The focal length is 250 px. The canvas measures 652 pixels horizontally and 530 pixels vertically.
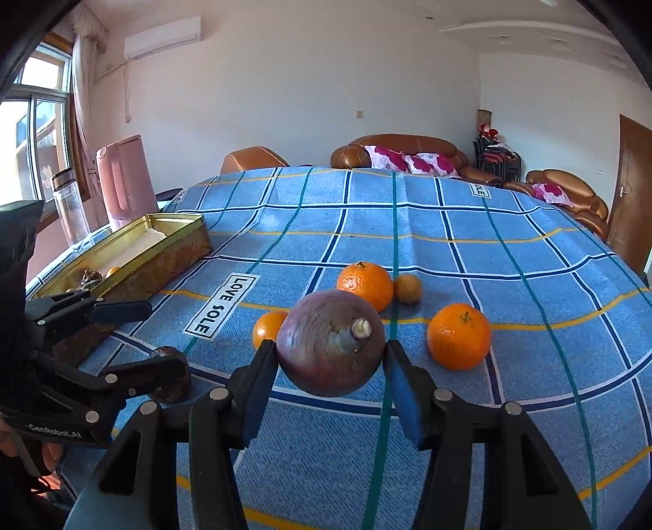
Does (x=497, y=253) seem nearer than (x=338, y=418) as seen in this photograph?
No

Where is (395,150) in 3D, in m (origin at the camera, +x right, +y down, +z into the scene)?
(0.759, -1.493, 2.531)

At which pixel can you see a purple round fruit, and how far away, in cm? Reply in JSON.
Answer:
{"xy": [331, 343], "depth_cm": 9.5}

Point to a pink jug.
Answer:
(124, 179)

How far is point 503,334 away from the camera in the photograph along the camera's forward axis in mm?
168

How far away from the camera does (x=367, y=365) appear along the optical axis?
99mm

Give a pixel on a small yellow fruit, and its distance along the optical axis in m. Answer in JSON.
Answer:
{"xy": [406, 288], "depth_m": 0.196}

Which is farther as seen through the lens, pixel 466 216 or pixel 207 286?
pixel 466 216

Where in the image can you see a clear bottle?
[71, 208]

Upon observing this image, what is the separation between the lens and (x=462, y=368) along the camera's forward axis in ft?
0.461

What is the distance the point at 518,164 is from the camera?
2.725m

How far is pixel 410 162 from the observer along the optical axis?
7.558ft

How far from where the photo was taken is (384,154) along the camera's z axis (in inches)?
87.98

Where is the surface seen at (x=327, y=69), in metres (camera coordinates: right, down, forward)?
(-0.022, -2.315, 2.013)

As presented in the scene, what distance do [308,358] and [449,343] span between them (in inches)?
3.72

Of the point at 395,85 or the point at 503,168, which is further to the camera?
the point at 503,168

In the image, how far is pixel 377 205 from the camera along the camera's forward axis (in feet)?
1.224

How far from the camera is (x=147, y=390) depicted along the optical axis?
0.099 m

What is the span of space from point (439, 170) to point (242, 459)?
297.8 centimetres

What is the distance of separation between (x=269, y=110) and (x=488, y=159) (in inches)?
121.65

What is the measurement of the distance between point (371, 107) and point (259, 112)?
133.4cm
